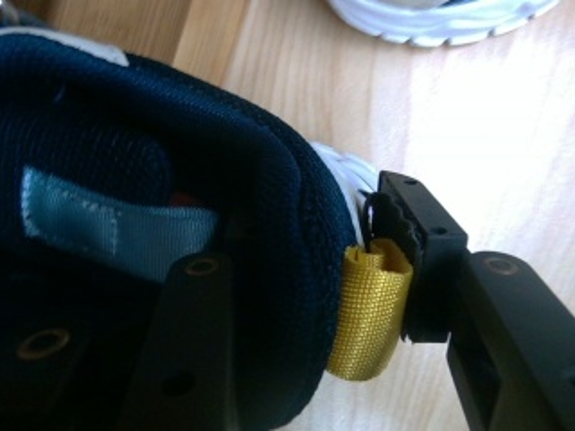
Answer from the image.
**Question:** What distance separates the shoe located at column 58, row 135 from the camera?
**Answer:** approx. 0.092 metres

**Question:** How far back from the lens is the spot at pixel column 419, row 347?
**Answer:** approx. 0.167 metres

**Question:** Estimate the camera's range to the spot at pixel column 421, row 307.
**Answer:** approx. 0.085 metres

**Question:** Does the gap between the lens and the spot at pixel column 169, row 404 exceed 0.08 metres?
**Answer:** no

**Question:** So which is further, the spot at pixel column 423, row 372 or the spot at pixel column 457, row 299?
**Answer:** the spot at pixel column 423, row 372

**Question:** Estimate depth: the spot at pixel column 484, row 87.
**Answer:** approx. 0.159 metres

